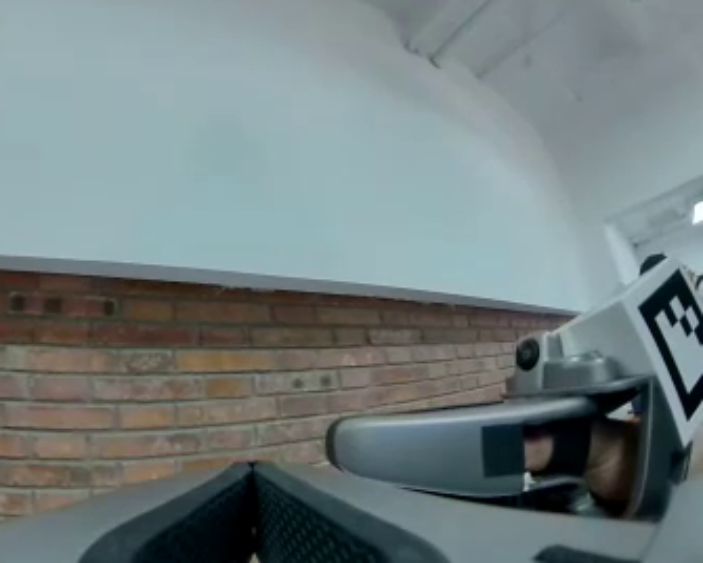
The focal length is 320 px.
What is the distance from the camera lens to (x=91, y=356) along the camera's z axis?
47.2cm

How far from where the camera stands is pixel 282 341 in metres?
0.757

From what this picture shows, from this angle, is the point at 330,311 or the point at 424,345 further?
the point at 424,345

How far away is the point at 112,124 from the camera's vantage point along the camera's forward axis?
0.503 m

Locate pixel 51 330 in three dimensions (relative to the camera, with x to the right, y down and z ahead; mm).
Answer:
(-574, 91, 431)

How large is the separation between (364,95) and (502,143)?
1.130 meters

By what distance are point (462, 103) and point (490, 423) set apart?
1948 millimetres

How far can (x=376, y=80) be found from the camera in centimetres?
120.2

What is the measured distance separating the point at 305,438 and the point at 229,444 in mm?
194

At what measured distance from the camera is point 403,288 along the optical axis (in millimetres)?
887

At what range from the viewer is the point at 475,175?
1.411 m

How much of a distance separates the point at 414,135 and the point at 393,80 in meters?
0.313

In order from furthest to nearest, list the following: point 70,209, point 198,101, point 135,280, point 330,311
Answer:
point 330,311 > point 198,101 > point 135,280 > point 70,209

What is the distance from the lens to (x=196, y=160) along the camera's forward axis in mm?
603

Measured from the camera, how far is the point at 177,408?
1.819 feet

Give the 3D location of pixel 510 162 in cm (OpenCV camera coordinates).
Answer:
(93.2, -66.8, 181.8)

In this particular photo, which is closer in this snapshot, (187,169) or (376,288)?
(187,169)

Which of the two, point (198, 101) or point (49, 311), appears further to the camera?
point (198, 101)

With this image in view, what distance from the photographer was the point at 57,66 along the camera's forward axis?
450 millimetres

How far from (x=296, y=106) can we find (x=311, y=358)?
27.74 inches

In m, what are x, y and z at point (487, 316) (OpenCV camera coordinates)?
(0.587, 0.139, 1.396)

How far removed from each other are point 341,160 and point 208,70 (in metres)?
0.436

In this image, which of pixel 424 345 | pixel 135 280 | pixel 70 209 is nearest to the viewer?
pixel 70 209
